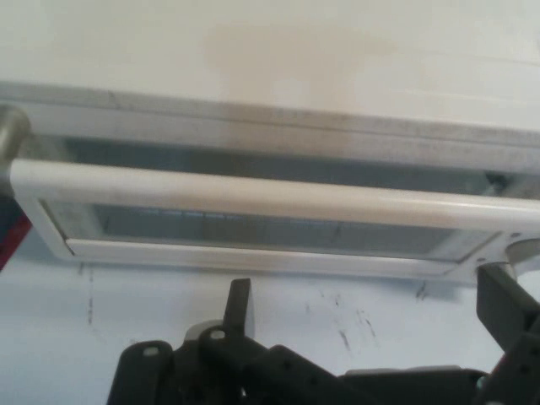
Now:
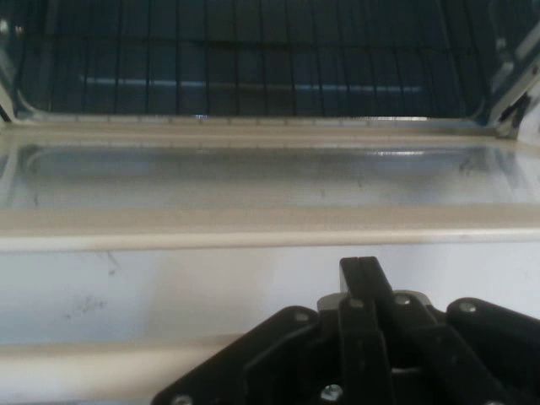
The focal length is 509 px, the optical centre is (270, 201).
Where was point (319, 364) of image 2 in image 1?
out of view
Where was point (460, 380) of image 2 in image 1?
on the gripper
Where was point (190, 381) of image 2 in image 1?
on the gripper
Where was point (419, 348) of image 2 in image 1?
on the gripper
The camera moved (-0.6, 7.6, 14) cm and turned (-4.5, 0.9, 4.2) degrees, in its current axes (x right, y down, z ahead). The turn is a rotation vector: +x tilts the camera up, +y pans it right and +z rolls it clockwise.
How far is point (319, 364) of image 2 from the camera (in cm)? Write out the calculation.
Same point in image 1: out of view, so can't triangulate
Depth ≈ 13.2 cm
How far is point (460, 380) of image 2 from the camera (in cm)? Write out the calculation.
Same point in image 1: it moves with the camera, so can't triangulate
Depth ≈ 9.8 cm
